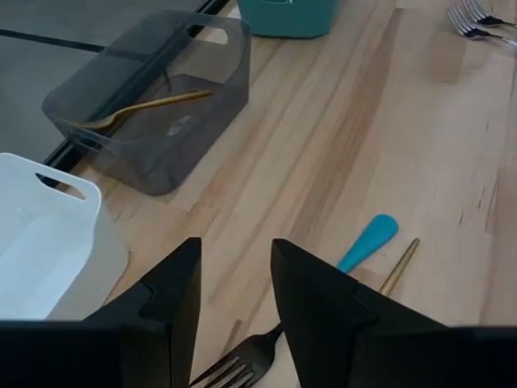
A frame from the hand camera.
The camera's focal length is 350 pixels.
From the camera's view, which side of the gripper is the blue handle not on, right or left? left
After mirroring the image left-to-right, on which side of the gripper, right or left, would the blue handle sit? left
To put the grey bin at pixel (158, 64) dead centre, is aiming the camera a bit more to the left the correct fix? yes
